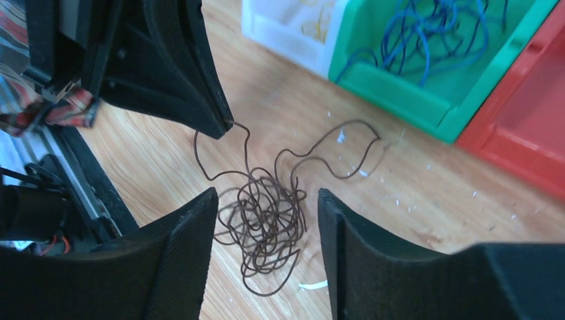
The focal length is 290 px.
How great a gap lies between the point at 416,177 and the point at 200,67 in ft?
0.647

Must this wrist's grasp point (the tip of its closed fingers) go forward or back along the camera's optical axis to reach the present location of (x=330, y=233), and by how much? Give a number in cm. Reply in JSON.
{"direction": "back", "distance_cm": 3.4}

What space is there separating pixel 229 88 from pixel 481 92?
25.2cm

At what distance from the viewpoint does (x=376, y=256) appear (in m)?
0.064

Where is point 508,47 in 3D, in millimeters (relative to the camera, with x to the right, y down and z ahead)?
(143, -70, 177)

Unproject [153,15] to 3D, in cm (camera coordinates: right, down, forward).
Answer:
(-4.9, -5.6, 11.1)

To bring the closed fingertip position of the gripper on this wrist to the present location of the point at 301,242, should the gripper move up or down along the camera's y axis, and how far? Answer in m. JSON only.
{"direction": "down", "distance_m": 0.058}

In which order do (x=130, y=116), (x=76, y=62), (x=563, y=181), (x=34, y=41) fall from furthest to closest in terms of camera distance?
(x=130, y=116) > (x=563, y=181) > (x=76, y=62) > (x=34, y=41)

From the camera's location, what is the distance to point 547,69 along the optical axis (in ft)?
0.759

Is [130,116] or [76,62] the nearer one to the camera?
[76,62]

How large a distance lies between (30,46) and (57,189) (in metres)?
0.325

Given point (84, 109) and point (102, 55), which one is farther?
point (84, 109)

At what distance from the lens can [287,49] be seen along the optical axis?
0.288 m

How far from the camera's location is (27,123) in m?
0.438

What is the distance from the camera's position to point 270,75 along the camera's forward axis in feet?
1.080

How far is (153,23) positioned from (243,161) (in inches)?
8.06

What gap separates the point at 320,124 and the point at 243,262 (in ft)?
0.512

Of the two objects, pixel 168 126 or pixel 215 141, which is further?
pixel 168 126

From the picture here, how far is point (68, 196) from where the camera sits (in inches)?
14.71

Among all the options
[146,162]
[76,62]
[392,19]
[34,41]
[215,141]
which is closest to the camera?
[34,41]

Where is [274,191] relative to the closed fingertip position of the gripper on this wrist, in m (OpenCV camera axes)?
(0.001, 0.013, 0.139)

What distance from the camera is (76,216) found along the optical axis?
14.20 inches

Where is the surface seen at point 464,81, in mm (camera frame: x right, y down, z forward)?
(164, -68, 253)

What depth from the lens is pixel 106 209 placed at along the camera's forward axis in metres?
0.364

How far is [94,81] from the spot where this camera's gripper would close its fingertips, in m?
0.110

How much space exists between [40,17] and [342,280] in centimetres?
14.8

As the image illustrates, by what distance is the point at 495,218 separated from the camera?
220mm
